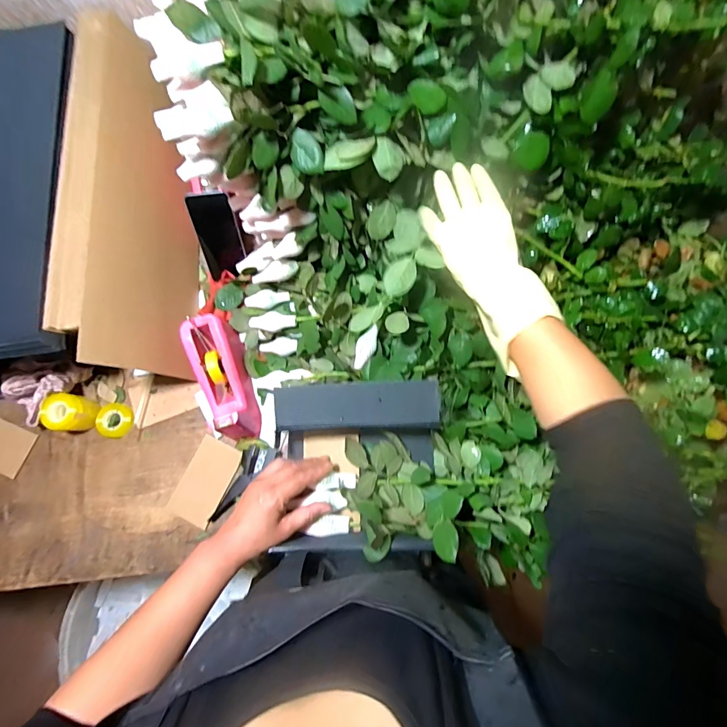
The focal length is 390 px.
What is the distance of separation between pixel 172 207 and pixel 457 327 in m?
0.53

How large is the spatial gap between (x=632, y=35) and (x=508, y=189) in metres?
0.20

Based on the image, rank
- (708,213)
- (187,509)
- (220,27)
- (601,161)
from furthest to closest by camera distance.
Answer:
(708,213)
(187,509)
(601,161)
(220,27)

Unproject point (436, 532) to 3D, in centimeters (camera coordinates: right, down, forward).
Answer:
(8.8, 20.5, 47.0)

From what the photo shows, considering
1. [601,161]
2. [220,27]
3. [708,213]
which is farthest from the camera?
[708,213]

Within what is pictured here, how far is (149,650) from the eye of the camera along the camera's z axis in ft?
1.30

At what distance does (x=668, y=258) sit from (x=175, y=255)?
877 mm

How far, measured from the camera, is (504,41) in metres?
0.46

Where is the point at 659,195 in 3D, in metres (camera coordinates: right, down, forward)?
(0.477, -0.271, 0.624)

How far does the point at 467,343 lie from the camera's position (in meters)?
0.60

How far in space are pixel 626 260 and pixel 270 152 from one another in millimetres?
620

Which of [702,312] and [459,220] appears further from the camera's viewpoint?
[702,312]

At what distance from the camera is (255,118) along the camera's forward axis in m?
0.44

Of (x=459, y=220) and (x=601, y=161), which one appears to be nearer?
(x=459, y=220)

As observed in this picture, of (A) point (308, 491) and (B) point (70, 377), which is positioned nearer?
(A) point (308, 491)

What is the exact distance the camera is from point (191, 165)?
50.5 centimetres

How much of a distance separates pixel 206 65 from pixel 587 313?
2.155ft

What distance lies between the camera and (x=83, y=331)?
0.52 metres

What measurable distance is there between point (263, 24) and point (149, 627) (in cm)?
69.1

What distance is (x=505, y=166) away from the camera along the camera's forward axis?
53.5 cm

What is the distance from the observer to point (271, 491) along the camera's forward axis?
477 millimetres

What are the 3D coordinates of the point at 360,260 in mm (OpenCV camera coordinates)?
(-5, -177, 667)

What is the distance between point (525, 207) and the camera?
0.59 meters
